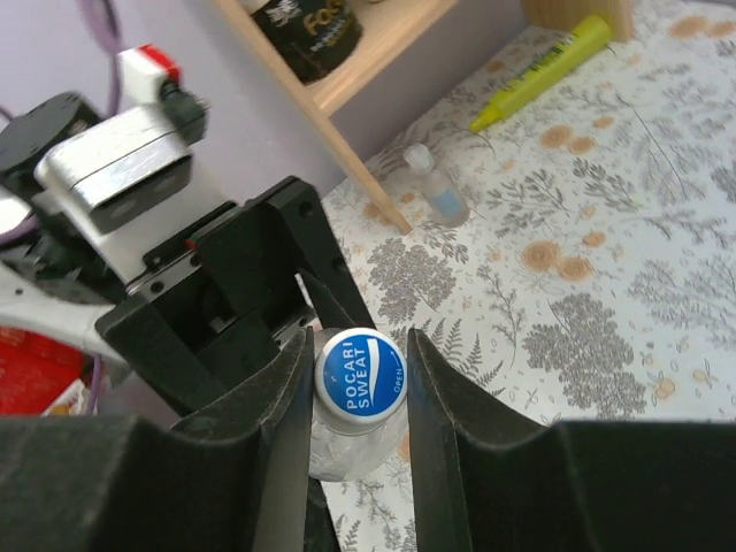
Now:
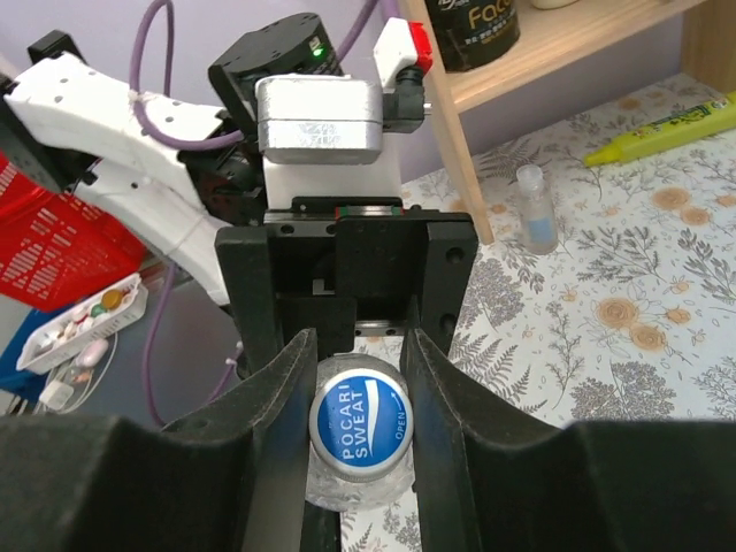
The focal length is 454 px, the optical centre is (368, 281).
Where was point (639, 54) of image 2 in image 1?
[487, 20]
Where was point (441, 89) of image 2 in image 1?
[303, 101]
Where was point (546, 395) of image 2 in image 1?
[501, 356]
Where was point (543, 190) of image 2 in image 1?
[434, 164]
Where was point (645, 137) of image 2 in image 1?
[515, 90]
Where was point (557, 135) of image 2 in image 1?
[440, 113]
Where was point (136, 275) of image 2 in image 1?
[78, 382]
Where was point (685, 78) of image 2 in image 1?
[535, 29]
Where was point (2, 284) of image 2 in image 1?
out of view
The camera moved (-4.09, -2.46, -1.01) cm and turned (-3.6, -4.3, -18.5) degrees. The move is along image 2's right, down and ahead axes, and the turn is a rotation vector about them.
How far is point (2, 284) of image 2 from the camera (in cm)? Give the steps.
In image 1: out of view, so can't triangulate
Depth by eye ≈ 89.8 cm
